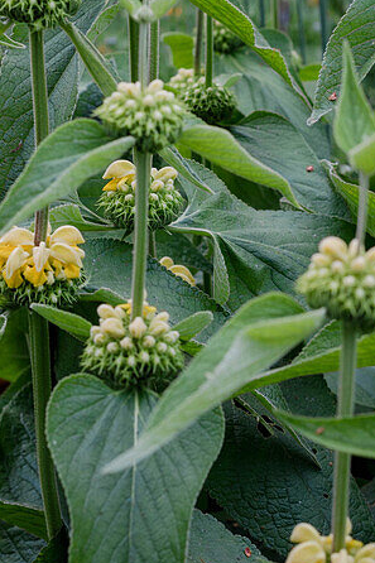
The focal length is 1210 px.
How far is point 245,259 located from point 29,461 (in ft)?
0.72

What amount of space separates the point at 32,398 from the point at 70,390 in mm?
244

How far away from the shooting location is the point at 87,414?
69 cm

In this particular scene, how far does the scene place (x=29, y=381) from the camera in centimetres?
96

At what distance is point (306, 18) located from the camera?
2.30 meters

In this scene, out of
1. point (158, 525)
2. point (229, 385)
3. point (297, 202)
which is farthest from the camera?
point (297, 202)

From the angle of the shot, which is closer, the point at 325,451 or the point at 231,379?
the point at 231,379

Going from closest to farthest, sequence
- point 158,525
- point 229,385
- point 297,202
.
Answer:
1. point 229,385
2. point 158,525
3. point 297,202

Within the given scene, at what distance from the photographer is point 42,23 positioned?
2.33 ft

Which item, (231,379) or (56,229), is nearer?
(231,379)

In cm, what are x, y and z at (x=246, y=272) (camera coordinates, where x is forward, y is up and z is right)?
(90, 1, 4)

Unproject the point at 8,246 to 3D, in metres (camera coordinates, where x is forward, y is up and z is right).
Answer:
(0.78, 0.02, -0.12)

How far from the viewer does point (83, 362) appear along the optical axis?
71 cm

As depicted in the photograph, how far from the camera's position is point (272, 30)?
119 cm

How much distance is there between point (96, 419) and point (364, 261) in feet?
0.61

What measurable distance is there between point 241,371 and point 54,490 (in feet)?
0.99

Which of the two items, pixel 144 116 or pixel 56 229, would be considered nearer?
pixel 144 116

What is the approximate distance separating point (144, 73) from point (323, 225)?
0.26m

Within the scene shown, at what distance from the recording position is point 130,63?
0.90 metres

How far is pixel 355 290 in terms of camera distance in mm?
592

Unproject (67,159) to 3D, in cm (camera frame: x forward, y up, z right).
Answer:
(64, 7, -6)

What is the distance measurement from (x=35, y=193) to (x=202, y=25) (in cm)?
47

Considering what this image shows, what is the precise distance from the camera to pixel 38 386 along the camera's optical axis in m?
0.83
